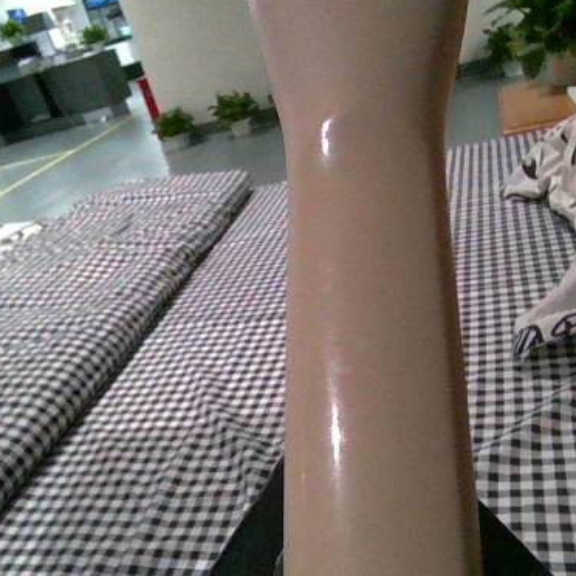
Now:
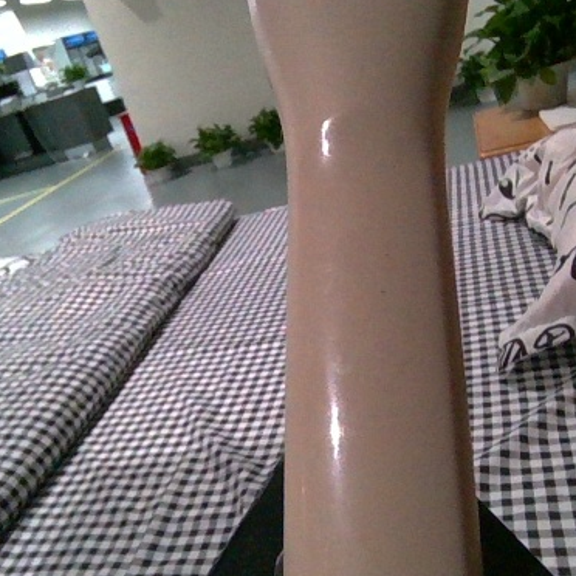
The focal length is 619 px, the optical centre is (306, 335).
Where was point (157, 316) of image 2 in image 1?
[168, 287]
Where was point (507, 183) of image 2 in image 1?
[530, 162]
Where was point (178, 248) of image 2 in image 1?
[192, 218]
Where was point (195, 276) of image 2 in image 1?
[208, 247]
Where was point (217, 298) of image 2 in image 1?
[229, 270]
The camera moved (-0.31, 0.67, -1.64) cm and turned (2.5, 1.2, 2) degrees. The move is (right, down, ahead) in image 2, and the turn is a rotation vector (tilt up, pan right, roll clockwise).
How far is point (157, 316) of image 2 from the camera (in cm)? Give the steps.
In image 1: (168, 287)
Lens distortion: small
With the camera's turn undone = (168, 287) rotated by (-2.5, -1.2, -2) degrees = (154, 319)
Shift in x = 154 − 157 = -3 px, too small to triangulate
Depth by eye ≈ 123.2 cm
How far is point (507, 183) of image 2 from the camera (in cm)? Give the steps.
In image 1: (530, 162)
Lens distortion: small
With the camera's turn undone = (530, 162) rotated by (-2.5, -1.2, -2) degrees = (507, 185)
Shift in y = 185 − 183 = 2 px, too small to triangulate
Depth by eye ≈ 116.8 cm
